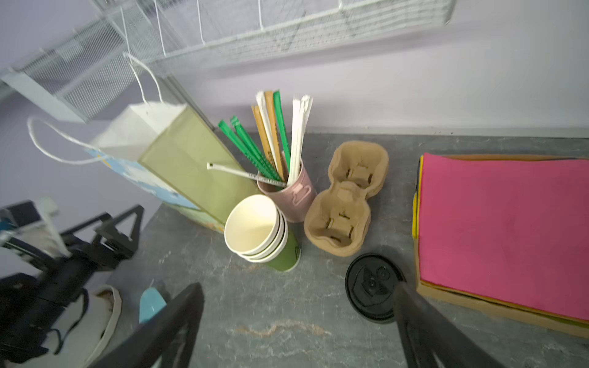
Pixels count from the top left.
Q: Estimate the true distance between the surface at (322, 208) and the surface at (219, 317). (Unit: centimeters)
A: Straight line: 27.5 centimeters.
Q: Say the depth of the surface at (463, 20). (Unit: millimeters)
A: 329 millimeters, roughly.
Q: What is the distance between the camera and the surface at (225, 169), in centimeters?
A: That's 35.8 centimeters.
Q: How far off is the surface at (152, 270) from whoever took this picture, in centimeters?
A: 51.2 centimeters, roughly.
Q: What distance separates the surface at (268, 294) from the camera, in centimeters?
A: Approximately 38.5 centimeters.
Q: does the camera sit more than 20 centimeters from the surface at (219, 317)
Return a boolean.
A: true
